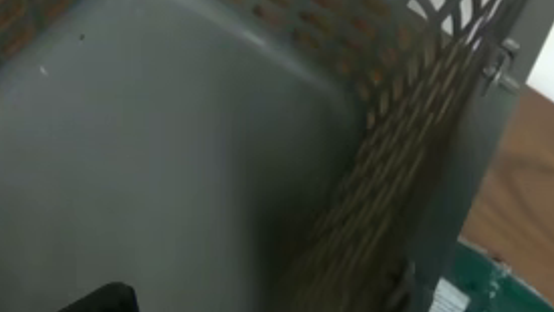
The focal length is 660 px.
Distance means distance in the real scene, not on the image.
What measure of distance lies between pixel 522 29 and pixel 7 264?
345 millimetres

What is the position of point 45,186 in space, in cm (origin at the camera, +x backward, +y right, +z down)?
(-46.8, -14.7, 1.8)

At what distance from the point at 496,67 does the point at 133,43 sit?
335 millimetres

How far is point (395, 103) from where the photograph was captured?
0.428 m

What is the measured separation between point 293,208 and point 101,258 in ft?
0.425

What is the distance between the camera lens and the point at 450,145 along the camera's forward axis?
0.233 meters

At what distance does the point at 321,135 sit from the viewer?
0.519 metres

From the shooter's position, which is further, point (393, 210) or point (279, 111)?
point (279, 111)

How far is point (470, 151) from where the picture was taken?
0.229 meters

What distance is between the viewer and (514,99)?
239 millimetres

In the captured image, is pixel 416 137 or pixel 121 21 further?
pixel 121 21

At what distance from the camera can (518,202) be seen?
1.797 ft

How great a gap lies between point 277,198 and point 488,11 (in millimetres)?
228

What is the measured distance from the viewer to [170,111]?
0.504 metres

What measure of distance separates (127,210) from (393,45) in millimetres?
213

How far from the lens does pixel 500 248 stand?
52.5cm

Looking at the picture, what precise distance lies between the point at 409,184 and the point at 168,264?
0.821ft

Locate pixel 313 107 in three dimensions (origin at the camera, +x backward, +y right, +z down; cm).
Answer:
(-52.7, 3.0, -3.9)

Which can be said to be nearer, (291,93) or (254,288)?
(254,288)

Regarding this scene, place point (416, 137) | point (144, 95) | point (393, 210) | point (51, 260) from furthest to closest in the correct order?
1. point (144, 95)
2. point (51, 260)
3. point (416, 137)
4. point (393, 210)

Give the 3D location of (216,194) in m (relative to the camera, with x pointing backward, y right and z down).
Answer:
(-0.487, -0.040, 0.026)

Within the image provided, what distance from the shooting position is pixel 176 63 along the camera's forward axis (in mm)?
517

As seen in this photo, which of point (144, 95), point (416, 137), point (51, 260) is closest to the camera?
point (416, 137)
